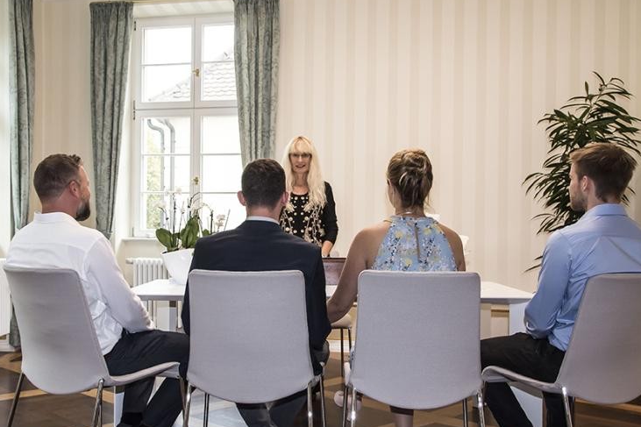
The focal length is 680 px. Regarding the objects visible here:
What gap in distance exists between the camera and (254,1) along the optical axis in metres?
5.99

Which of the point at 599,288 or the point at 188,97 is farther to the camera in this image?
the point at 188,97

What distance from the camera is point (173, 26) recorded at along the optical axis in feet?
21.4

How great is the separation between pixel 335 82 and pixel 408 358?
4061mm

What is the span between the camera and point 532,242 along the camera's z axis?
5.71m

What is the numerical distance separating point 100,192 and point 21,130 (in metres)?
0.87

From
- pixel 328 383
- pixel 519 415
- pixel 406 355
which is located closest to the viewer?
pixel 406 355

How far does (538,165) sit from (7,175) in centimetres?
439

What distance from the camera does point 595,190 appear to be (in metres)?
2.66

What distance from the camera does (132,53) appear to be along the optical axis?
6.49m

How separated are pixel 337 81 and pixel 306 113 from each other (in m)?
0.39

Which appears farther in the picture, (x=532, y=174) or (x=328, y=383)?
(x=532, y=174)

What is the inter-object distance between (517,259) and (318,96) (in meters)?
2.19

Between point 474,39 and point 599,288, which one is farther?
point 474,39

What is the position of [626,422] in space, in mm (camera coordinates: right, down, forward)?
(1653, 1130, 3743)

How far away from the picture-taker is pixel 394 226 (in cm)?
275

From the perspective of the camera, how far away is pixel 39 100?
6285mm

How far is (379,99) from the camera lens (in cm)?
593

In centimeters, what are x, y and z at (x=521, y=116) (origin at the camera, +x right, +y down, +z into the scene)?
(166, -80, 574)

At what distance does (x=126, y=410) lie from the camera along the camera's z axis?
2896 mm

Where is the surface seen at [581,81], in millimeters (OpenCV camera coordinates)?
(2132, -1074, 5695)

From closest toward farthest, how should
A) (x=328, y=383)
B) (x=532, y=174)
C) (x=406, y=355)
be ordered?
(x=406, y=355) < (x=328, y=383) < (x=532, y=174)

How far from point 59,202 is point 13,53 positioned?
3501 mm
